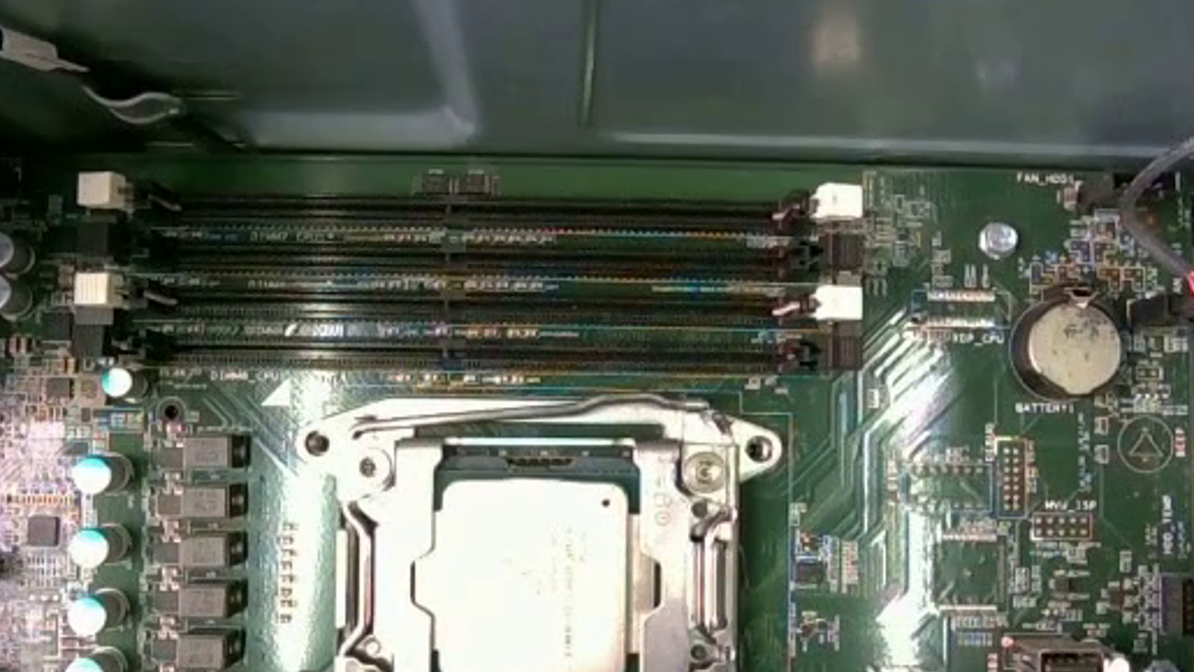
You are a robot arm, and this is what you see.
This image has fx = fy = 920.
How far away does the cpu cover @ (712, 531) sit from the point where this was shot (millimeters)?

190 millimeters

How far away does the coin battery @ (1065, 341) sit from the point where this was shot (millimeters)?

192 millimeters

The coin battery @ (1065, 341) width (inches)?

0.9 inches

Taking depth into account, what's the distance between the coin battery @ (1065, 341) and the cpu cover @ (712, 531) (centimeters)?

8.5 centimeters

